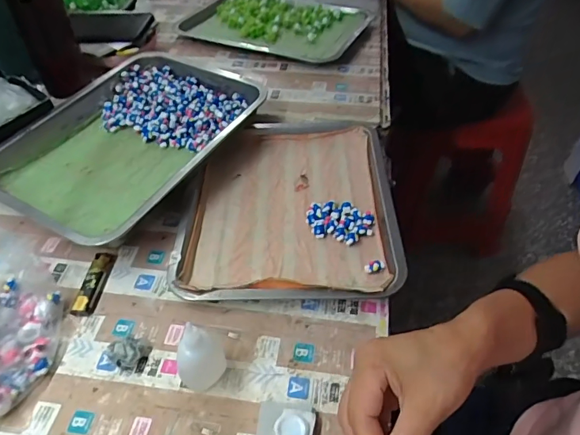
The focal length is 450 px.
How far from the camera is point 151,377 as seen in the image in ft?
1.417

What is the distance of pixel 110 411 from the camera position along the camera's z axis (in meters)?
0.409

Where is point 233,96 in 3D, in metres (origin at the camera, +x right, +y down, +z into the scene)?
(-0.082, -0.178, 0.656)

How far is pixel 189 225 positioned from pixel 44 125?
0.271 meters

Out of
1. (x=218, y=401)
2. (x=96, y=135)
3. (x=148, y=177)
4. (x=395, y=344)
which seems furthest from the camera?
(x=96, y=135)

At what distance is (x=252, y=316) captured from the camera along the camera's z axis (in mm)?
475

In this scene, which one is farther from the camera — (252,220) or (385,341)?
(252,220)

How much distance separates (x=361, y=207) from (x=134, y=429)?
34.9 cm

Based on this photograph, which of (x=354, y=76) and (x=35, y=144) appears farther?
(x=354, y=76)

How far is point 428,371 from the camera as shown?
29.9 cm

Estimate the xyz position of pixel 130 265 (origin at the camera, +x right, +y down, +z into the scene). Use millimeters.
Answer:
(-187, 57, 526)

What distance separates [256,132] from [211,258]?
0.711ft

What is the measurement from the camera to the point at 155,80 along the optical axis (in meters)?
0.676

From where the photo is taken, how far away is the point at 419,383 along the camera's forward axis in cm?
29.6

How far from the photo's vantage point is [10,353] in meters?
0.429

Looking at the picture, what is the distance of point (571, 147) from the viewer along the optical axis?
147.3 cm

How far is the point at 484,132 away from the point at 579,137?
1.944 ft

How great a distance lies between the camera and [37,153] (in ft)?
2.048

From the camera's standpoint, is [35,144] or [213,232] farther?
[35,144]

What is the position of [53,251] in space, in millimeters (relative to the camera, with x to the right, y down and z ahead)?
(-285, 41, 538)

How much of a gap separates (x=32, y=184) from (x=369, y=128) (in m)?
0.465

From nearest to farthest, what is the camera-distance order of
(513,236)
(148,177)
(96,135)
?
(148,177)
(96,135)
(513,236)

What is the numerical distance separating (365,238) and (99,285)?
0.311 m
